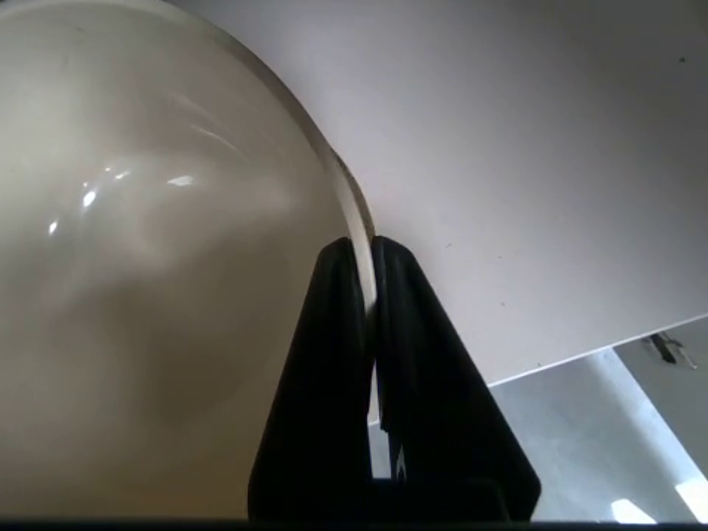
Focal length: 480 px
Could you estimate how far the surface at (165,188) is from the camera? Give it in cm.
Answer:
17.3 cm
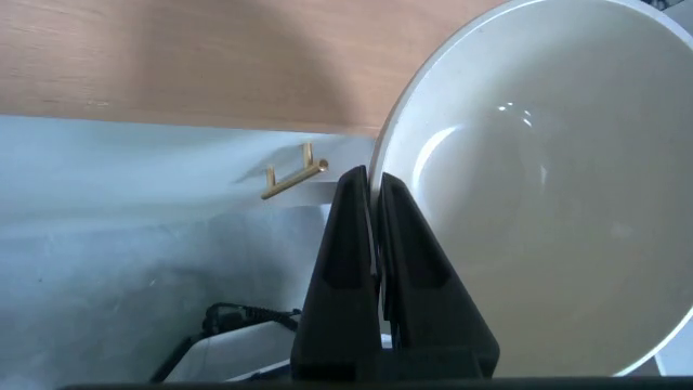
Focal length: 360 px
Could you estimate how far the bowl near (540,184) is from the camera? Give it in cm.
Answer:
18.3 cm
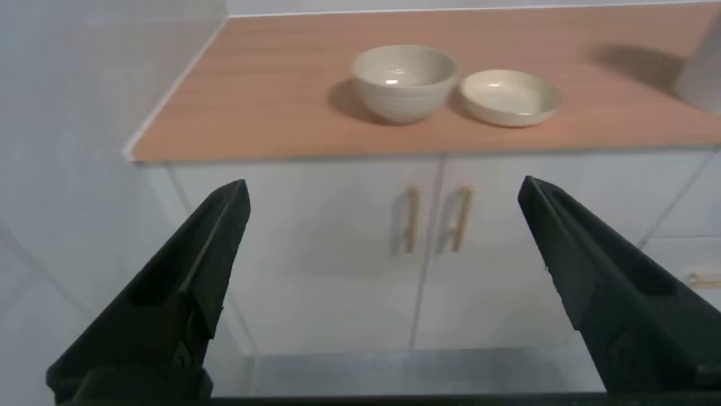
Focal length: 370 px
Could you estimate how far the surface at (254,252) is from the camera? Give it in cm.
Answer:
57.9 cm
